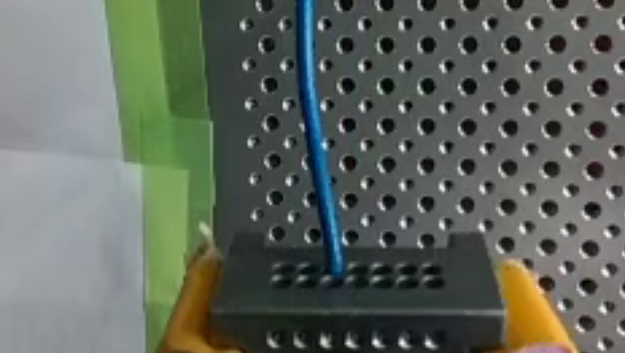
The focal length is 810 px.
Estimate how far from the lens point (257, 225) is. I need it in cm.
43.5 cm
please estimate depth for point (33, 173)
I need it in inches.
18.2 in
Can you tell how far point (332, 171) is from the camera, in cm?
41.8 cm
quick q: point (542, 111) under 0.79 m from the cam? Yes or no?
Yes
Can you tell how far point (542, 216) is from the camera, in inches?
15.7 in
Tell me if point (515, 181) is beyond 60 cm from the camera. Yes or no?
No
